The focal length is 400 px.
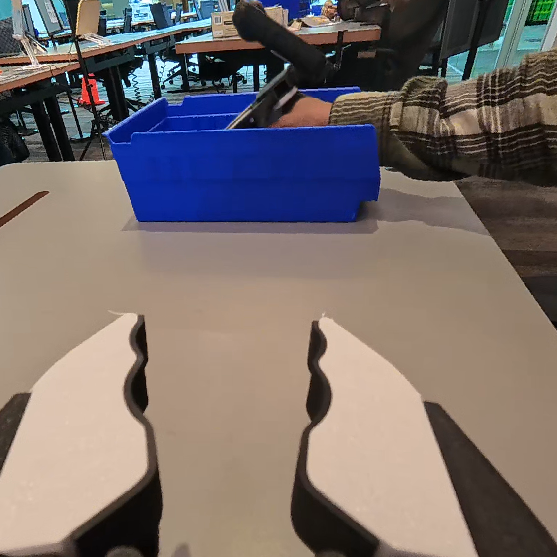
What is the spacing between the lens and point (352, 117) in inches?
18.43

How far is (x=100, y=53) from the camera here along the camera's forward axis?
10.601ft

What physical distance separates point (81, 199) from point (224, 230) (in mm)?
253

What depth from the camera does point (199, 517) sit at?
18.0 centimetres

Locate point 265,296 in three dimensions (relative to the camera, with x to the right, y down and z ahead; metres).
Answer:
(-0.014, 0.018, 0.354)

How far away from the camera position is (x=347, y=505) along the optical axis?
0.06 metres

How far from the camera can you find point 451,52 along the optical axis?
1663 millimetres

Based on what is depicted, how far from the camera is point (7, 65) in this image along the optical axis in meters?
2.88

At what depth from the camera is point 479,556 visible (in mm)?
59

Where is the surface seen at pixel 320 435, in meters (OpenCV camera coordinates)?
(0.008, 0.032, 0.078)

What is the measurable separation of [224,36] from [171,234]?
5.314ft

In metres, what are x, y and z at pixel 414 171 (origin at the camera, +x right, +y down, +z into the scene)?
(0.140, -0.108, 0.470)

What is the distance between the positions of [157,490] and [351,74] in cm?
192.0

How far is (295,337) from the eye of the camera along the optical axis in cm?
30.6

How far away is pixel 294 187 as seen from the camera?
1.508 feet

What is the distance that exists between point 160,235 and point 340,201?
206 millimetres
